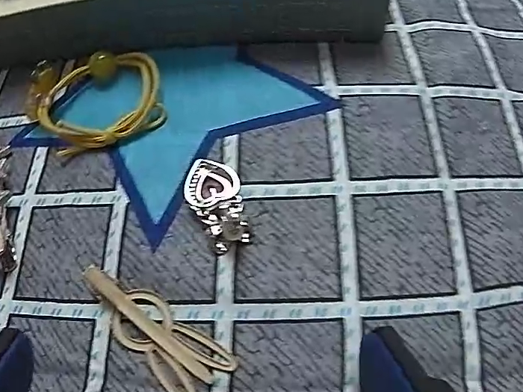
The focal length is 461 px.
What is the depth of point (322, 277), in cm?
14.0
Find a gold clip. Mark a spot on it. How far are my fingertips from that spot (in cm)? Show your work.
Where the fingertips would meet: at (198, 338), depth ~ 12.9 cm
Gold clip: at (158, 337), depth ~ 13.7 cm
Ahead = object depth - fingertip depth = 13.7 - 12.9 = 0.8 cm
Right of the fingertips ~ -1.2 cm
Down from the fingertips ~ 0.2 cm
Straight-line distance = sqrt(ahead**2 + right**2 + down**2) = sqrt(0.8**2 + (-1.2)**2 + 0.2**2) = 1.5 cm
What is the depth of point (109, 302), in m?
0.148
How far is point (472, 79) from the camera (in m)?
0.165
